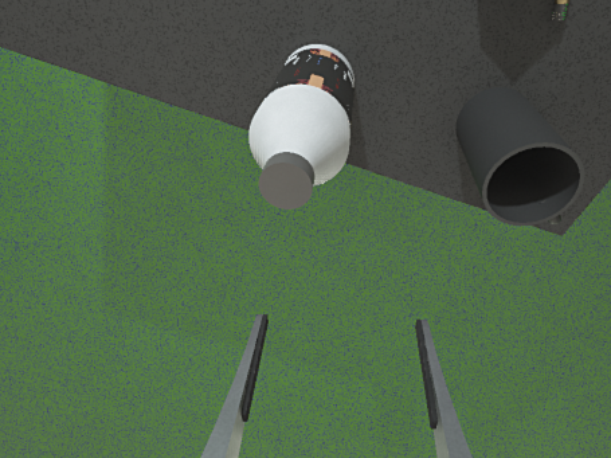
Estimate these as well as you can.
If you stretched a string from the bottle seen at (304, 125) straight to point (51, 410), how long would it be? 2.42m
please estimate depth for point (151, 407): 2.02m
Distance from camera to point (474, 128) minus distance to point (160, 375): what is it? -1.51m
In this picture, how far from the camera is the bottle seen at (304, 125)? 0.25m
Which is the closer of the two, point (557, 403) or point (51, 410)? point (557, 403)
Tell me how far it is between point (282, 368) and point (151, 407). 0.73m
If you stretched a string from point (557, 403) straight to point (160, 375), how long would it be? 1.66m
